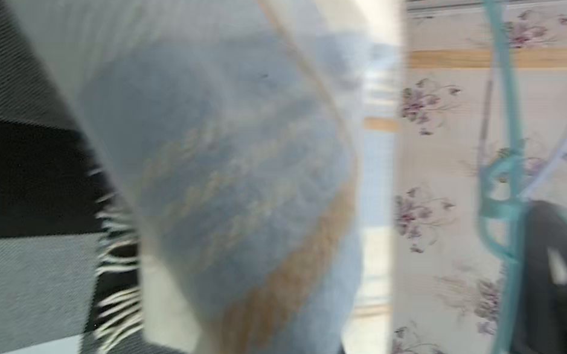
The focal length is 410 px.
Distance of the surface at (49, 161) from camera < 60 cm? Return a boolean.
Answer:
True
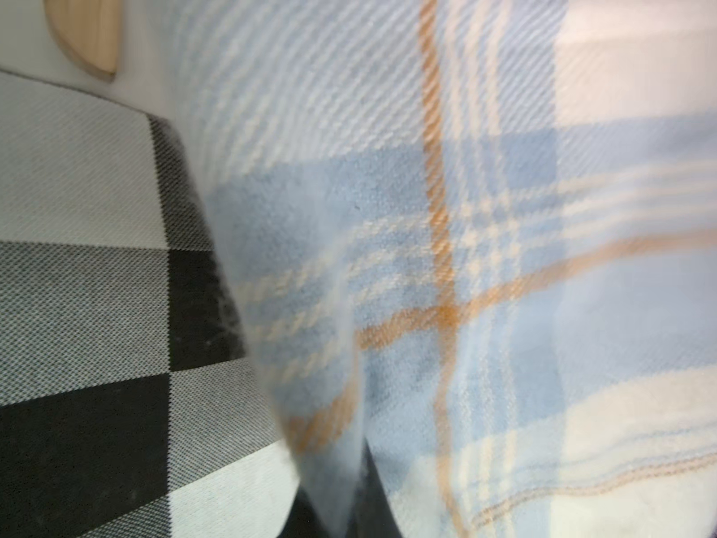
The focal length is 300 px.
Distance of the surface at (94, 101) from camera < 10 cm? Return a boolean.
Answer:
False
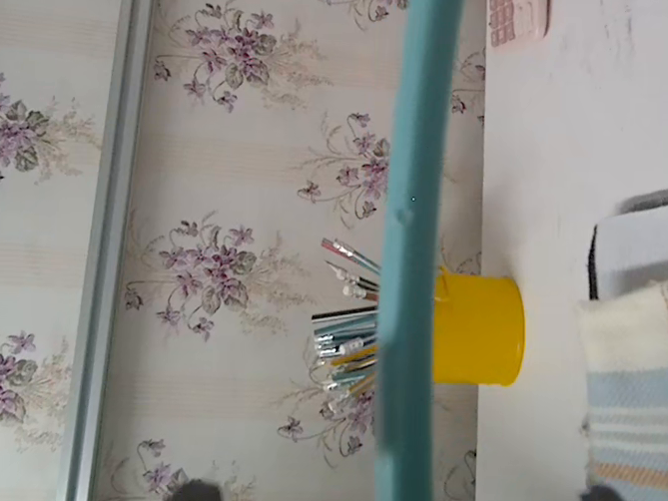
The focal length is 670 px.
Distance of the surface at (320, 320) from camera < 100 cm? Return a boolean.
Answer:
True
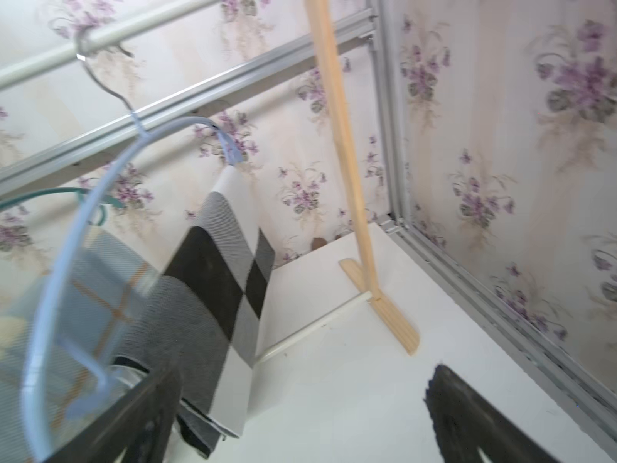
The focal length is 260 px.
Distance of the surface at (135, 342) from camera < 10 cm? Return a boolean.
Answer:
False
